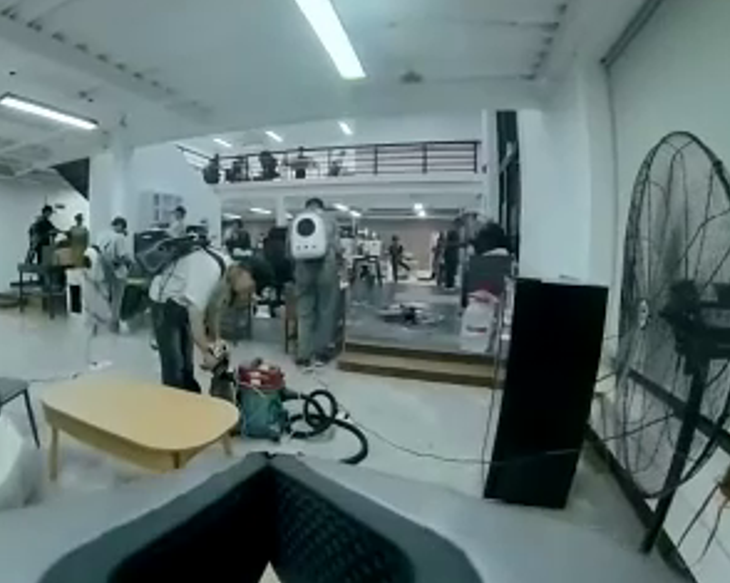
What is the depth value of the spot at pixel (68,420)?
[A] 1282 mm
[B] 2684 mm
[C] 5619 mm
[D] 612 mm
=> A
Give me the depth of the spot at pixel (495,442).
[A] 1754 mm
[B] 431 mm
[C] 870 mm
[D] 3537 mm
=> A
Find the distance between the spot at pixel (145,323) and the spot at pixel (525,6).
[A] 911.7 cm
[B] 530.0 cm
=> B
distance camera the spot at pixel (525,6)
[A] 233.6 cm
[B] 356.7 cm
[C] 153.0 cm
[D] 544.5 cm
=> A
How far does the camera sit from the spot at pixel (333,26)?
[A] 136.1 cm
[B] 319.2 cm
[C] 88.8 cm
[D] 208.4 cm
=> D
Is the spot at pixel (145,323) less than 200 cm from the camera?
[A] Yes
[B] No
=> B
